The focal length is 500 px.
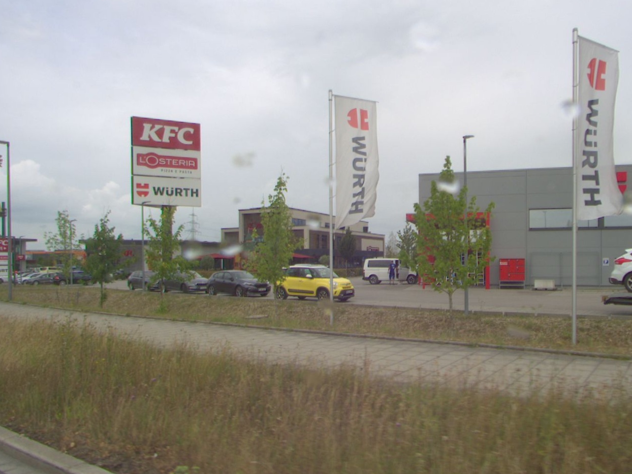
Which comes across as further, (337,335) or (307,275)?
(307,275)

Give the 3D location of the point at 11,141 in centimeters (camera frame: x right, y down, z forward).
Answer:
(-1410, -421, 2505)

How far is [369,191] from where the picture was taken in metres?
15.2

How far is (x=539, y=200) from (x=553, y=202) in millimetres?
790

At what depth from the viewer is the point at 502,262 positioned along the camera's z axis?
27569mm

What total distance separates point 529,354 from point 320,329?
15.1 feet

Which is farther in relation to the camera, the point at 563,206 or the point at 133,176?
the point at 133,176

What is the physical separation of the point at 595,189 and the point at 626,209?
0.81 m

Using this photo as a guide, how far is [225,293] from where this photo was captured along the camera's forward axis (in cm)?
2851

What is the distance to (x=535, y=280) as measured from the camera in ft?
86.5

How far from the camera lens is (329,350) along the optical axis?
8180 millimetres

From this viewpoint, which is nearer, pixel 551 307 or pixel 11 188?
pixel 551 307

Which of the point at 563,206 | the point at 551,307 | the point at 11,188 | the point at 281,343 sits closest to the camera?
the point at 281,343

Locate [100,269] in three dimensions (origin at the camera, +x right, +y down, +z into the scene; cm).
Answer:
(-1111, 167, 2712)

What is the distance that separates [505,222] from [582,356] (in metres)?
22.9

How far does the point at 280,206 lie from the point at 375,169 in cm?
406

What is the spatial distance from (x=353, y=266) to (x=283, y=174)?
56.1m

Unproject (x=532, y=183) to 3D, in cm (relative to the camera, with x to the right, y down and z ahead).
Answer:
(1245, -295, 2776)

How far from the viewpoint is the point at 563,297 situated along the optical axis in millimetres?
22233

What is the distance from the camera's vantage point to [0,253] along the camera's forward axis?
47.1 meters

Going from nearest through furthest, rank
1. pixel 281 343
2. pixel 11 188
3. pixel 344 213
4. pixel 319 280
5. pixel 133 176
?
pixel 281 343
pixel 344 213
pixel 319 280
pixel 11 188
pixel 133 176

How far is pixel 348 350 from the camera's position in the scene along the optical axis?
815 cm

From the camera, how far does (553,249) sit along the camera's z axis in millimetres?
27236
